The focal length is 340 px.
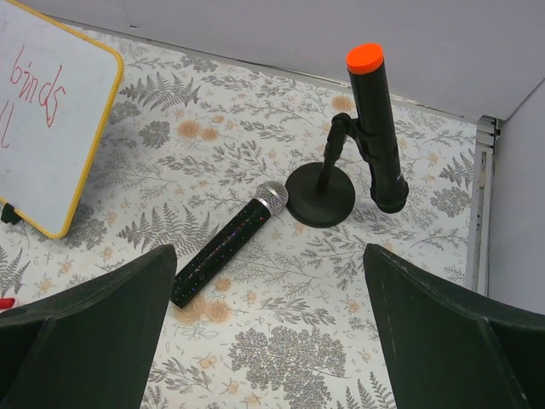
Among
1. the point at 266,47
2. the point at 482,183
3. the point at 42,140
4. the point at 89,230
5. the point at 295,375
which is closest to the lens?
the point at 295,375

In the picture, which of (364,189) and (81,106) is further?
(364,189)

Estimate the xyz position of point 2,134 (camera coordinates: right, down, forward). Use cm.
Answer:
(-40.7, -11.1, 49.8)

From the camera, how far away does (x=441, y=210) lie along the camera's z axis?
54.1 cm

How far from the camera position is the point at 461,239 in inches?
20.44

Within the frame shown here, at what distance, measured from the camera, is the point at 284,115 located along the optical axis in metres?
0.62

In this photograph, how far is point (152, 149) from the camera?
0.59 metres

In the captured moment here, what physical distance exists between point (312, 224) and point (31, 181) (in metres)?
0.42

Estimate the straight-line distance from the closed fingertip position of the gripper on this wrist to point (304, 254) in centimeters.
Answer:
36.3

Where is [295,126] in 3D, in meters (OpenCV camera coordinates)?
(0.041, -0.149, 0.611)

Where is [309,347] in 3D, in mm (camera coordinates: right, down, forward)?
(49, 187, 449)

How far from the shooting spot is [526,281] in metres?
0.44

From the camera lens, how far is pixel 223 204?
1.775ft

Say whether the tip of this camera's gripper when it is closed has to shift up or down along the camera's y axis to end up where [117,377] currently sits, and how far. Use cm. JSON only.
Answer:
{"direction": "down", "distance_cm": 2.9}

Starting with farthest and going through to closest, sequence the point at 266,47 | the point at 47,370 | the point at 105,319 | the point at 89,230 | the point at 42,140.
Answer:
the point at 266,47 → the point at 89,230 → the point at 42,140 → the point at 105,319 → the point at 47,370

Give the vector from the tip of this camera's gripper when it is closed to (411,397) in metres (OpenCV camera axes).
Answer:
(0.043, 0.038, -0.049)

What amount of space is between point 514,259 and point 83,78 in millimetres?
651

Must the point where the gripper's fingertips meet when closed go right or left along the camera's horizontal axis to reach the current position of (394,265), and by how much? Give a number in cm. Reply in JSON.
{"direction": "right", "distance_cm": 4.4}

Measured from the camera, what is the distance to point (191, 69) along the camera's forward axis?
67.3 centimetres

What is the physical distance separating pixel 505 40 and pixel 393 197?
0.33m

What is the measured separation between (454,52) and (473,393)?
625mm

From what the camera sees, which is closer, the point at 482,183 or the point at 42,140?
the point at 42,140

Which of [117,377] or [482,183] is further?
[482,183]

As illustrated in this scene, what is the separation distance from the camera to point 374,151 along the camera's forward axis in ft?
1.23

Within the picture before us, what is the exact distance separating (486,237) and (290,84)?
44.1 centimetres

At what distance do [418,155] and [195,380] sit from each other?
0.50 meters

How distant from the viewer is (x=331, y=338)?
0.45 m
